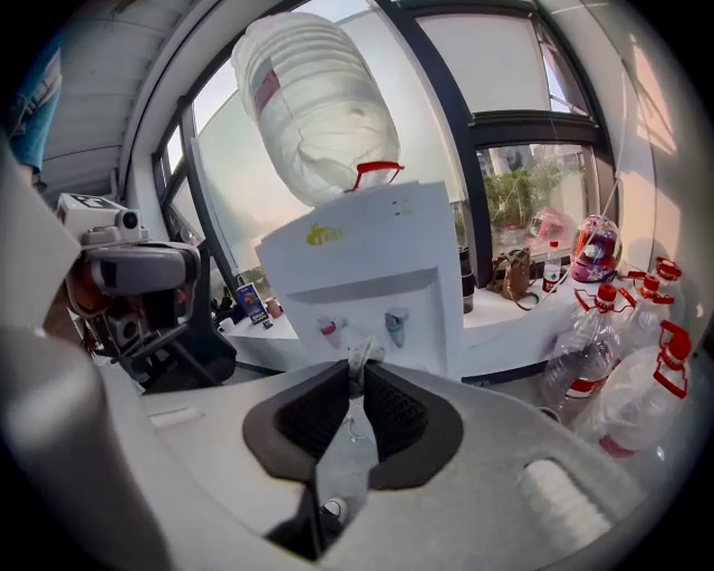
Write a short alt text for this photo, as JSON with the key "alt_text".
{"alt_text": "Wrist-camera view of a gripper in front of a white water dispenser by a window, with plastic bottles to the right"}
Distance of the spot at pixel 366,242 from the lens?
19.6 centimetres
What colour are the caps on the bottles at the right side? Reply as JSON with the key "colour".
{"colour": "red"}
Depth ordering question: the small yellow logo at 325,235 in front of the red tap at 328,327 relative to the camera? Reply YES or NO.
YES
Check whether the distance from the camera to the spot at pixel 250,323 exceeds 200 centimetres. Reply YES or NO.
NO
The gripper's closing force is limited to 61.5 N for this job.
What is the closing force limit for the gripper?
The gripper's closing force is limited to 61.5 N.
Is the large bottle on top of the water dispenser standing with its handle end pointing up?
No, the bottle is upside down, with its handle end pointing down toward the dispenser.
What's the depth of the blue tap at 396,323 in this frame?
21.9 centimetres
